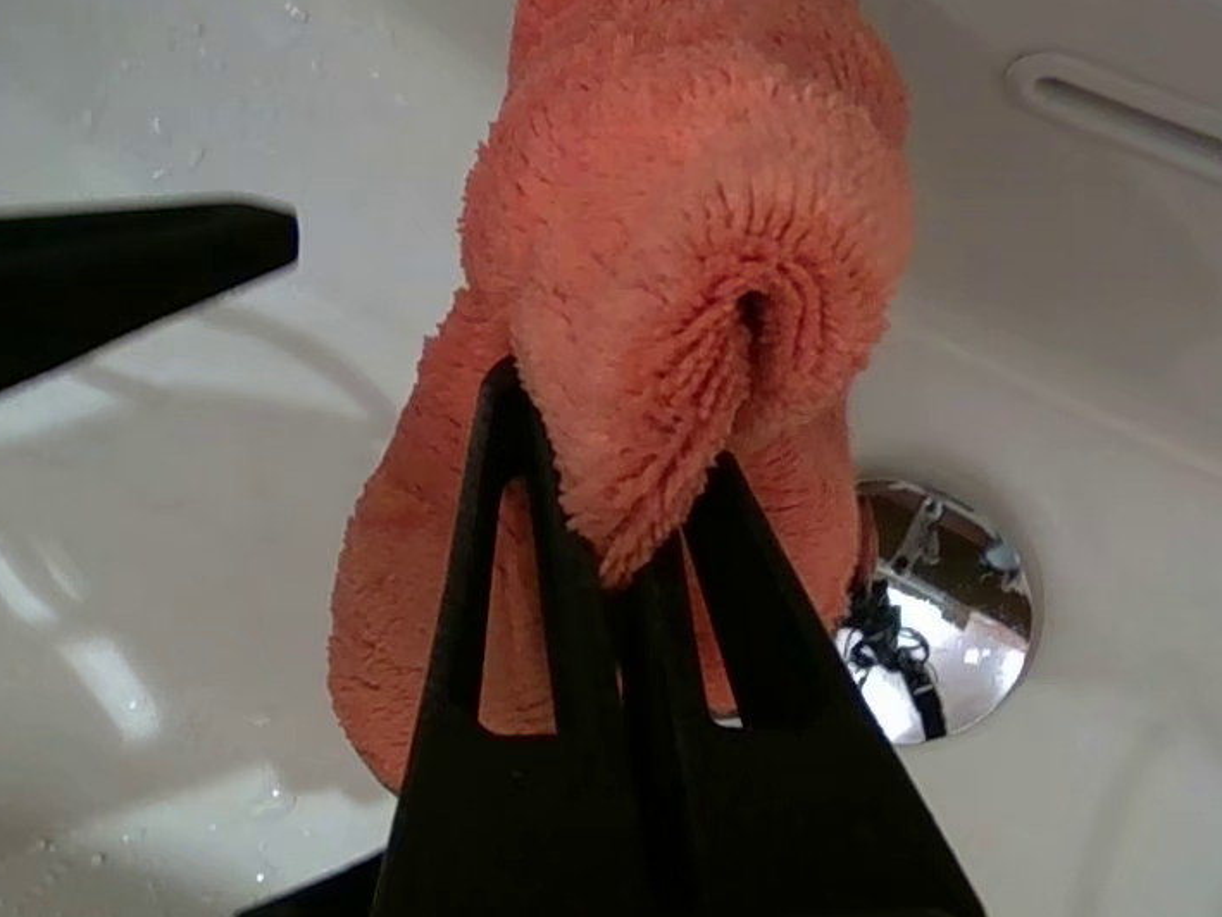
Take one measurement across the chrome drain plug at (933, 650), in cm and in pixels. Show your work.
Actual size ~ 5.9 cm
Edge pixels: (918, 745), (957, 500)
Apparent size = sqrt((957 - 918)**2 + (745 - 500)**2) = 248 px
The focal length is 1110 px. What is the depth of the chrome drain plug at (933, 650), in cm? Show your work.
Depth = focal length * actual size / apparent size = 1110 * 5.9 / 248 = 26.4 cm
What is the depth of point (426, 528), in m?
0.132
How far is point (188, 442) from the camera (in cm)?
30.8
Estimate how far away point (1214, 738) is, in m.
0.248
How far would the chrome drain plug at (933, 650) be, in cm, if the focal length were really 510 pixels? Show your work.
Depth = focal length * actual size / apparent size = 510 * 5.9 / 248 = 12.1 cm
